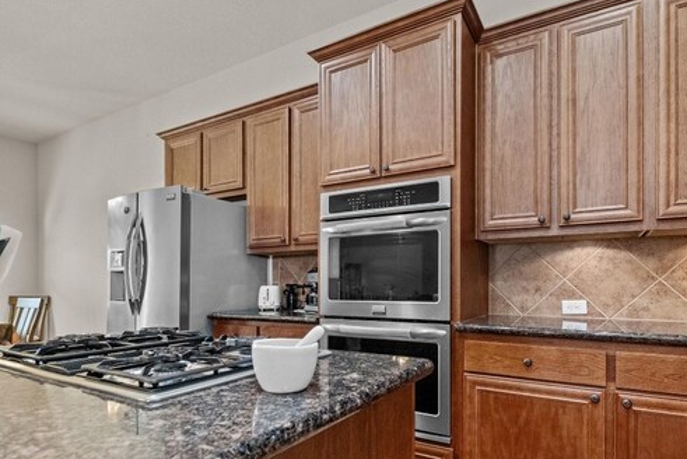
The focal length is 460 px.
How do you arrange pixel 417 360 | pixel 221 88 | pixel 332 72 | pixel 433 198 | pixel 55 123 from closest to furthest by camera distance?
pixel 417 360 → pixel 433 198 → pixel 332 72 → pixel 221 88 → pixel 55 123

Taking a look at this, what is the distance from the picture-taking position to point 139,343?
50.1 inches

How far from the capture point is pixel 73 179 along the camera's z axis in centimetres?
528

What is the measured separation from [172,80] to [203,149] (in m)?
0.95

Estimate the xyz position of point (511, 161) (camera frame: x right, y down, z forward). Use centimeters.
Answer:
(83, -33, 228)

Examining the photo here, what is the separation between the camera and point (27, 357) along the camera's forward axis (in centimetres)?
108

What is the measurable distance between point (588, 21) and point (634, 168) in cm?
72

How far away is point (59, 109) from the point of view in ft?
15.9

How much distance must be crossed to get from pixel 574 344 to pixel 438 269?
0.66m

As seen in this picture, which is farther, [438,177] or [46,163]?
[46,163]

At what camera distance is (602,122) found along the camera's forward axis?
6.83ft

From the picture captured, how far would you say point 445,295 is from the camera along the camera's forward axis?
2137mm

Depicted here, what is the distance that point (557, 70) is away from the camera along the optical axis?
7.22 ft

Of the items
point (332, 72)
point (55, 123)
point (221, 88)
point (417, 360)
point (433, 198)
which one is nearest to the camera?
point (417, 360)

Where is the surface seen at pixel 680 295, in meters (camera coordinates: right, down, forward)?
(1.57, 0.31, 2.09)

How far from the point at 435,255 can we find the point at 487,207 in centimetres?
39

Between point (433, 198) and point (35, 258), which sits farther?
point (35, 258)

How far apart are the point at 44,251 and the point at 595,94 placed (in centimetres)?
586

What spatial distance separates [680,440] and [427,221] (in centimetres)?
130

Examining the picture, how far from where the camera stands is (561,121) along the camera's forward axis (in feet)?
7.12

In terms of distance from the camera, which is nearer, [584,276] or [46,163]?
[584,276]

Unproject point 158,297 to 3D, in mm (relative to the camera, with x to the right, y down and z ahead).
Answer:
(-1209, 450, 3048)

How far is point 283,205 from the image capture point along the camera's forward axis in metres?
3.20
